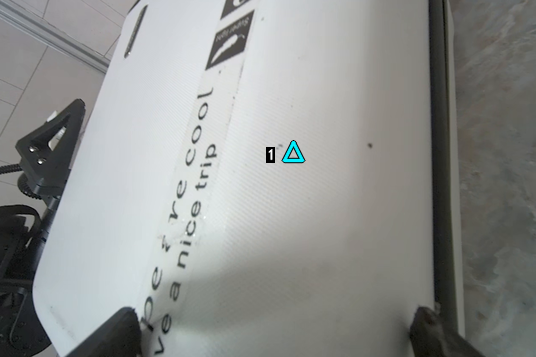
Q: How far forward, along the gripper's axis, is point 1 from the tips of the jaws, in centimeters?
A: 2
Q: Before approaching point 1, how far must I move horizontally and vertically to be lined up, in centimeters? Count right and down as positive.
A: [+1, -5]
